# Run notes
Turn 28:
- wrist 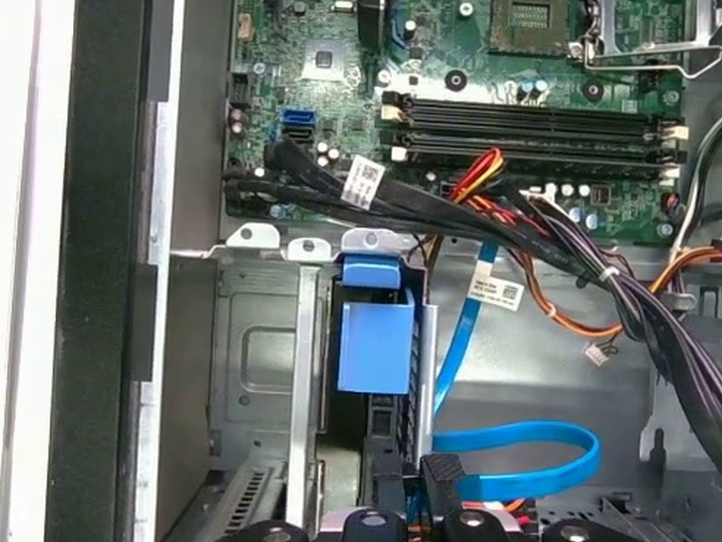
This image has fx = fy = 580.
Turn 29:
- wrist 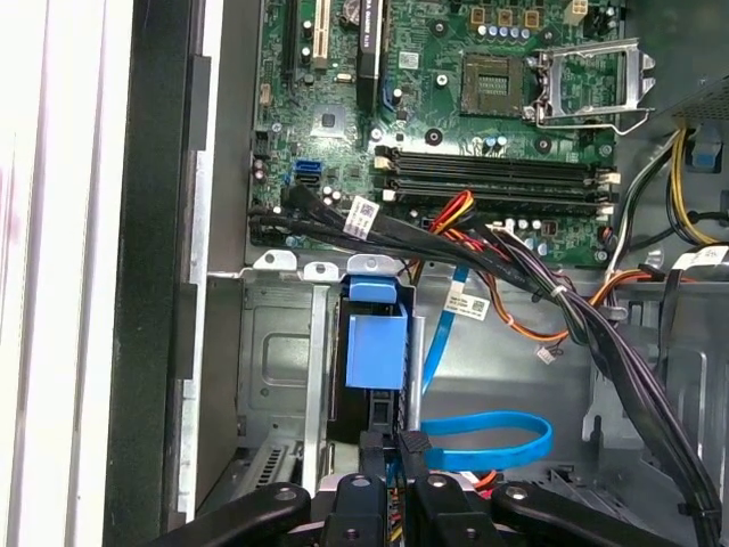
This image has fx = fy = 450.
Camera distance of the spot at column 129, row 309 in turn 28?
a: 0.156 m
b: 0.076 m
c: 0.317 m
a: 0.156 m
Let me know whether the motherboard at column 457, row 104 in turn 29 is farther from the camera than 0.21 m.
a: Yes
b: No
a: Yes
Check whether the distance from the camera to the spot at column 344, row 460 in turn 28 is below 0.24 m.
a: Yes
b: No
a: Yes
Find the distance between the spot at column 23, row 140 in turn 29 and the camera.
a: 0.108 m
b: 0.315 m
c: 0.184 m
b: 0.315 m
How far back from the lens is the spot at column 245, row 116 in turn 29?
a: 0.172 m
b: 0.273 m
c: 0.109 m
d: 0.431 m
b: 0.273 m
